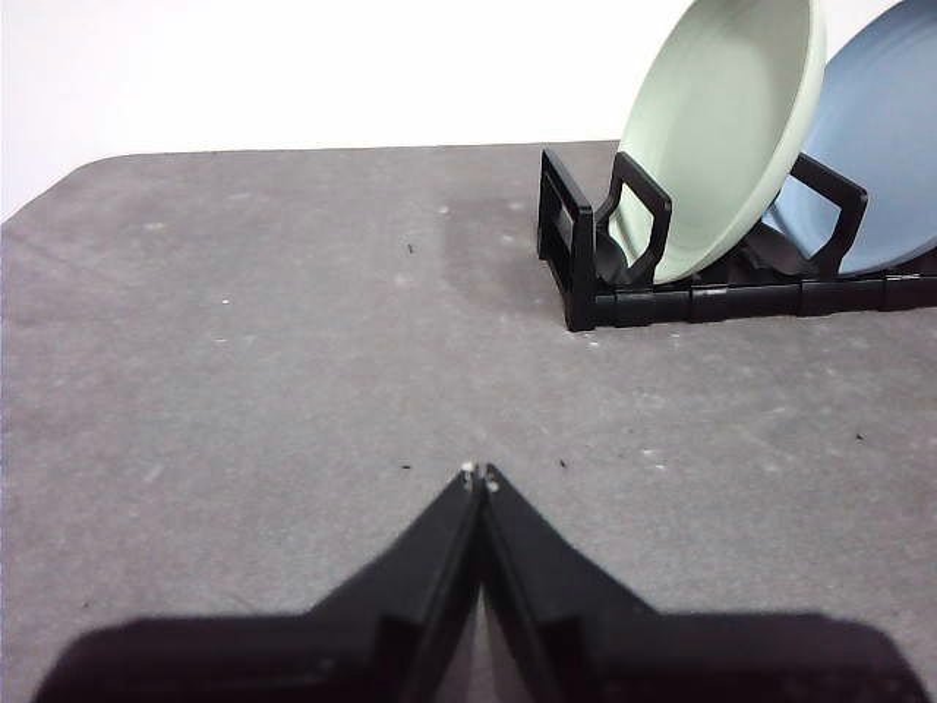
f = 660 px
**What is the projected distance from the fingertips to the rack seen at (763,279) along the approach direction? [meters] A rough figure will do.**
0.30 m

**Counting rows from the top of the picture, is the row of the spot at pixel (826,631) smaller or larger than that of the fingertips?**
larger

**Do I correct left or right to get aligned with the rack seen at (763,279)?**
right

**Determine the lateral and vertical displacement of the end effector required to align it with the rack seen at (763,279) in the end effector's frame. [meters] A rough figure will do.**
right by 0.18 m; down by 0.03 m

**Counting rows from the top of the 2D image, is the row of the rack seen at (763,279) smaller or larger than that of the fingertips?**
smaller

